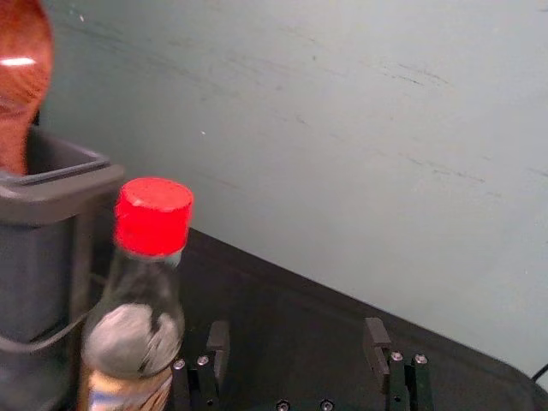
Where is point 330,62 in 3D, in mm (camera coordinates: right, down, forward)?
(101, -255, 598)

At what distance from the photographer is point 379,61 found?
1.890 feet

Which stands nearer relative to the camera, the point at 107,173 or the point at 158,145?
the point at 107,173

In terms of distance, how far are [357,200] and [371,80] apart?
0.738 ft

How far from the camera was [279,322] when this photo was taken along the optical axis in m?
0.338

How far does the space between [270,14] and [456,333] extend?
733 millimetres

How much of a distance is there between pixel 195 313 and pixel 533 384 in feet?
1.211

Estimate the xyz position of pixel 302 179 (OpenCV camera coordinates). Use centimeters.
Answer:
(5.9, -5.4, 68.2)

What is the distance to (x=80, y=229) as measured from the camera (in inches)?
5.98

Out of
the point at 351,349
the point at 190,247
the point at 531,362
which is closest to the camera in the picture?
the point at 351,349

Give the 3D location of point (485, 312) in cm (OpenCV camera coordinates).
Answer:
(42.7, 21.3, 67.1)

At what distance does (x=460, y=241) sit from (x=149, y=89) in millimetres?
696

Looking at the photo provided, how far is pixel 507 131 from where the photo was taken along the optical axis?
1.838ft

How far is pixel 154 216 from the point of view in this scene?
0.126 meters

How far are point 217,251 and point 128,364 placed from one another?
25.9cm

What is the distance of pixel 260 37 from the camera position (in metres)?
0.613

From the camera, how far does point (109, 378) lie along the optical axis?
0.158 meters

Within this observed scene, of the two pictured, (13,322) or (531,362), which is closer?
(13,322)

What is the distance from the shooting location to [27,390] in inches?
7.64

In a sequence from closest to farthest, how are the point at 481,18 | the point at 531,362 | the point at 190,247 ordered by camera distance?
the point at 190,247
the point at 481,18
the point at 531,362

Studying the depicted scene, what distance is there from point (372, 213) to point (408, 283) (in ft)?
0.559

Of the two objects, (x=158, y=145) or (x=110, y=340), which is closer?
(x=110, y=340)

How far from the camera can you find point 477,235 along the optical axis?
0.628 metres
